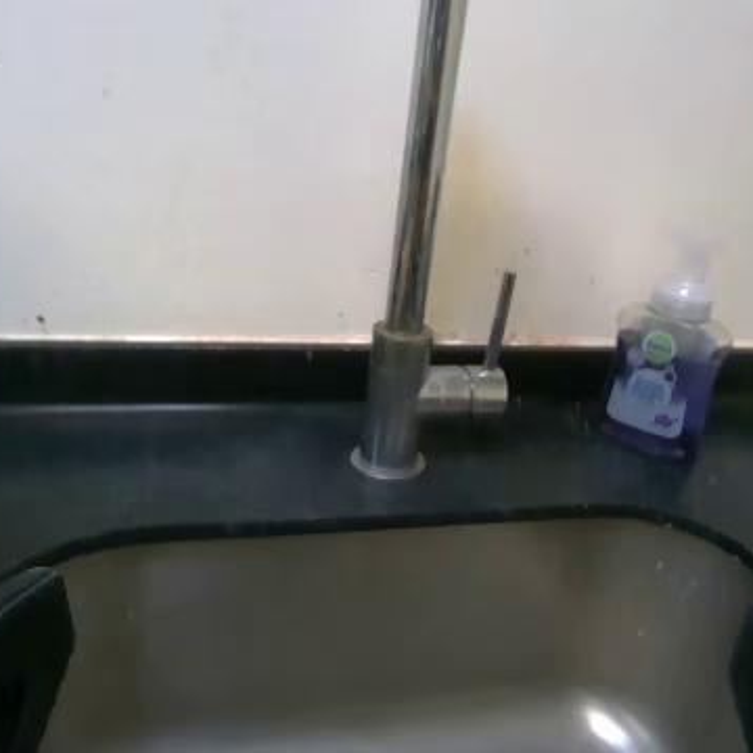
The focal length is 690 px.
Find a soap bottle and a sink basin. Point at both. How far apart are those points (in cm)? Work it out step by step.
Soap bottle: pixel (676, 344), depth ≈ 48.7 cm
Sink basin: pixel (509, 636), depth ≈ 44.9 cm
Difference in the image plane ≈ 23.2 cm
Depth difference = 48.7 - 44.9 = 3.8 cm
Straight-line distance = sqrt(difference in the image plane^2 + depth difference^2) = sqrt(23.2^2 + 3.8^2) = 23.5 cm
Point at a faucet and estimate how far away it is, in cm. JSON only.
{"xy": [415, 388], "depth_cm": 41.6}
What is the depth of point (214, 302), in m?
0.48
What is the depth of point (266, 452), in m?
0.44
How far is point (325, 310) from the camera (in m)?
0.50
